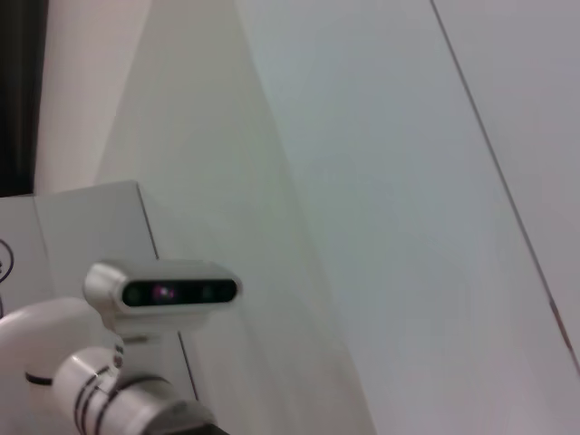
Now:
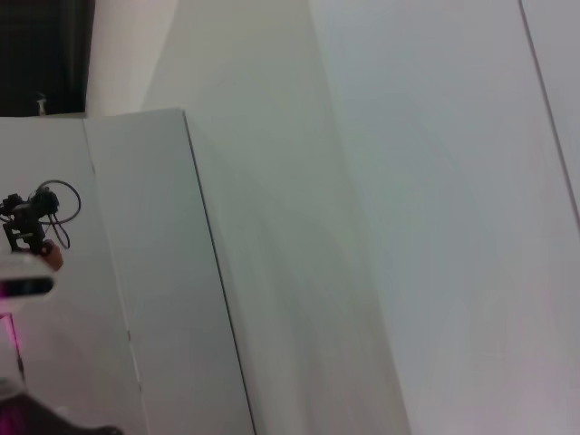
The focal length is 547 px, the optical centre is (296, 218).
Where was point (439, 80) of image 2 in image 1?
[388, 131]
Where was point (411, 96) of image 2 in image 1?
[363, 148]
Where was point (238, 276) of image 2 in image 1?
[201, 347]
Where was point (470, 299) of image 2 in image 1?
[438, 340]
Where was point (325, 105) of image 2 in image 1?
[280, 165]
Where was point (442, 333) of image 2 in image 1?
[414, 378]
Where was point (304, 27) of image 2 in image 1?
[254, 94]
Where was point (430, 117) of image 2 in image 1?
[382, 166]
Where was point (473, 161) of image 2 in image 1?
[427, 204]
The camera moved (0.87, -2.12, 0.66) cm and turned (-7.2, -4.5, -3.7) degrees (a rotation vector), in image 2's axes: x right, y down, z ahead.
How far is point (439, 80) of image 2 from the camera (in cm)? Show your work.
In image 1: (388, 131)
Lens distortion: small
Corrected for the turn = (388, 131) rotated by (7.2, 4.5, 3.7) degrees = (444, 64)
Disparity in y = 64 − 80 = -16 px
Pixels from centre = 64 − 218 = -154 px
Depth = (focal length × move down − pixels from centre × move ahead) / disparity = (547 × (-2.12) − (-154) × 0.66) / (-16) = (-1159.64 − (-101.64)) / (-16) = -1058 / (-16) = 66.1 cm
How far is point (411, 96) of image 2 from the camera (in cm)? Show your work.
In image 1: (363, 148)
Lens distortion: small
Corrected for the turn = (363, 148) rotated by (7.2, 4.5, 3.7) degrees = (416, 81)
Disparity in y = 81 − 96 = -15 px
Pixels from centre = 81 − 218 = -137 px
Depth = (focal length × move down − pixels from centre × move ahead) / disparity = (547 × (-2.12) − (-137) × 0.66) / (-15) = (-1159.64 − (-90.42)) / (-15) = -1069.22 / (-15) = 71.3 cm
